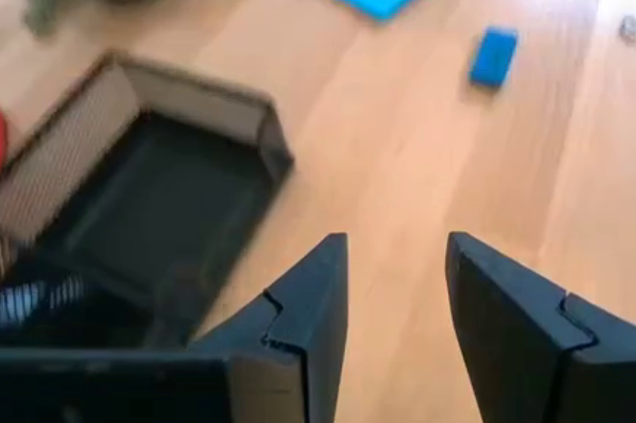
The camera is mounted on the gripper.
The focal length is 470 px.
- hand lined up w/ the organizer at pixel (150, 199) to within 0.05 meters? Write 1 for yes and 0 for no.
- 0
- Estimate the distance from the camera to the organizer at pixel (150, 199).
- About 0.254 meters
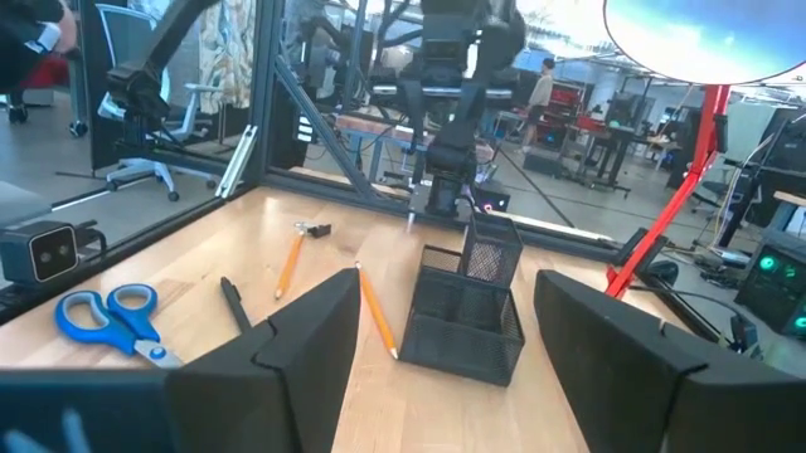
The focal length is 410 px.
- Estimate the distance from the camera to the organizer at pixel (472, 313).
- About 0.484 meters
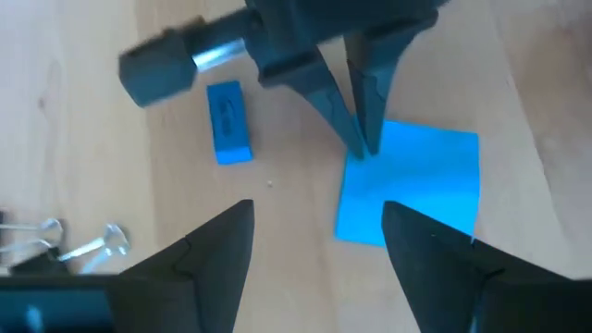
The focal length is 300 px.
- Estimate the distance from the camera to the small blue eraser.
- About 0.177 meters
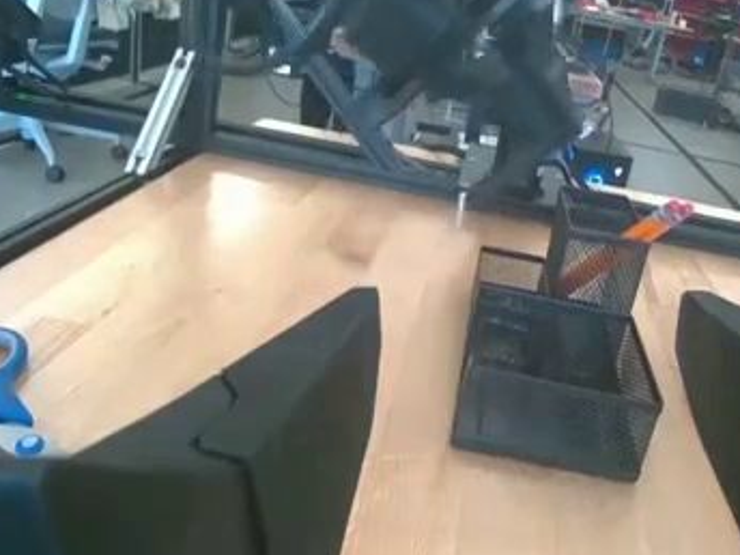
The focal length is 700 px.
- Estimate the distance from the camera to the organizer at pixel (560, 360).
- About 0.487 meters
